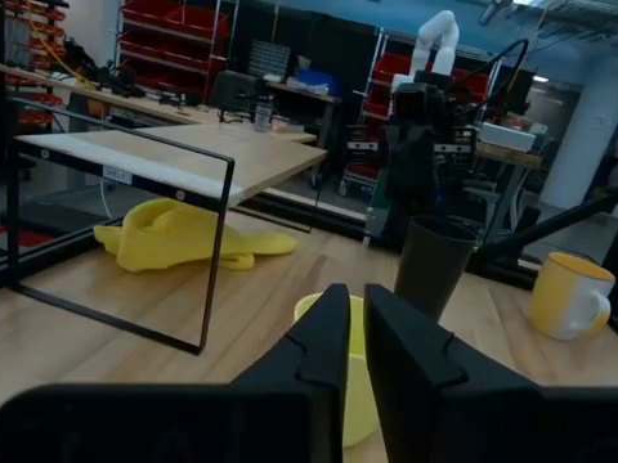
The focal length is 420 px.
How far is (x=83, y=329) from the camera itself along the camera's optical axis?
14.67 inches

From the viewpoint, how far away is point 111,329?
0.381m

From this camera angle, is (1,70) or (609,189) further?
(1,70)

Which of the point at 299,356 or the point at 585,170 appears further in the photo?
the point at 585,170

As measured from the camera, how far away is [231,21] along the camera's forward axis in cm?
444.6

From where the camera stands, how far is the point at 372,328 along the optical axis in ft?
0.306

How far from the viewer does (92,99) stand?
2.502 m

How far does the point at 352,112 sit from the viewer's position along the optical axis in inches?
173.16

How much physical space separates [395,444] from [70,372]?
32.5 cm

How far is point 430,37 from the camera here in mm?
2338

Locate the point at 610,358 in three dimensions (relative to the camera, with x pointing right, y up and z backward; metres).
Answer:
(0.406, -0.171, -0.539)

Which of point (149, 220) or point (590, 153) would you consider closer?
point (149, 220)

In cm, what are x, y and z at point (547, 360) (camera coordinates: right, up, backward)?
(29.5, -16.0, -49.9)

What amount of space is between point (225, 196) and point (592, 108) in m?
4.820

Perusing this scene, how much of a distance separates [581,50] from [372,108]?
84.76 inches

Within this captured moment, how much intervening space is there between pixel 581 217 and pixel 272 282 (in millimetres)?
521

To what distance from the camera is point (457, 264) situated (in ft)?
1.463

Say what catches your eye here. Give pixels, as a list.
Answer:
- yellow mug [353,385]
